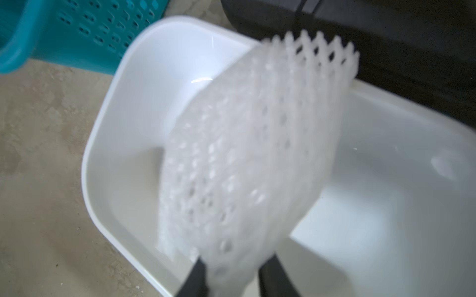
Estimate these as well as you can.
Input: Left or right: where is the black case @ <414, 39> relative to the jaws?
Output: Going by the photo, right.
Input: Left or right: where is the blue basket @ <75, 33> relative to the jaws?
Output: Going by the photo, left.
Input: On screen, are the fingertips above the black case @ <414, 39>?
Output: No.
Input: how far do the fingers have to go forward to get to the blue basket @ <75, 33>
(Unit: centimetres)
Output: The blue basket @ <75, 33> is 8.6 cm ahead.
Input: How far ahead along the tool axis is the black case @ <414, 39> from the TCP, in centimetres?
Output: Looks like 3.7 cm.
